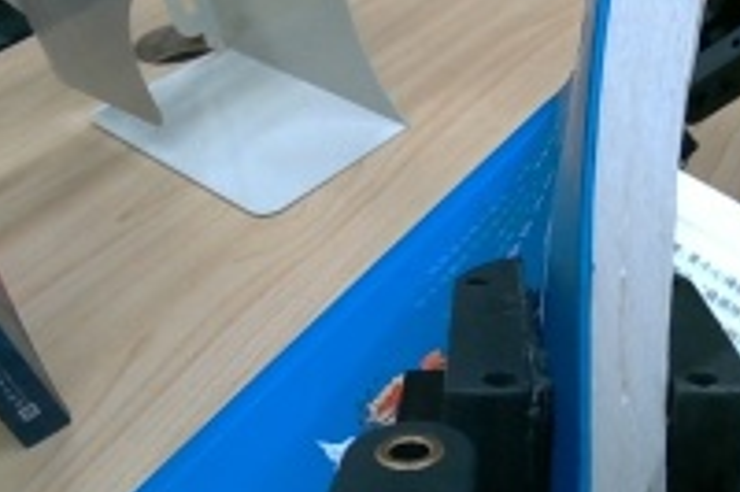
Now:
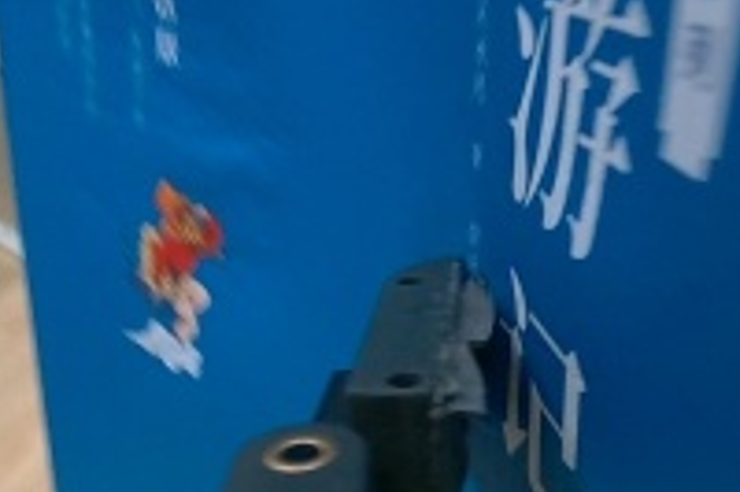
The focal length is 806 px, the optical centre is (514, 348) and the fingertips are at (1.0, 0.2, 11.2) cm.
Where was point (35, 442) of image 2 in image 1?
[156, 334]
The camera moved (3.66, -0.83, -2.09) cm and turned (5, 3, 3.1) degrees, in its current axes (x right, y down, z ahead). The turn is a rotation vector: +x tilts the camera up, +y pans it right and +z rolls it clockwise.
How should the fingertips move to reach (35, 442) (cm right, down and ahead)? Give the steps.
In image 1: (156, 334)
Lens distortion: small
Without the rotation = (156, 334) rotated by (-5, -3, -3.1) degrees = (105, 426)
Disparity in x = 105 - 35 = 70 px
Pixels from centre = 105 - 514 = -409 px
Depth = (focal length * move right - pixels from centre * move ahead) / disparity = (806 * 3.66 - (-409) * (-2.09)) / 70 = (2949.96 - 854.81) / 70 = 2095.15 / 70 = 29.9 cm
Right of the camera ~ -17.9 cm
Down from the camera ~ 3.5 cm
Offset = (right, down, depth) - fingertips = (-17.9, 3.5, 29.9) - (1.0, 0.2, 11.2) = (-18.9, 3.3, 18.7) cm
Would closing now pinch that exact spot? no
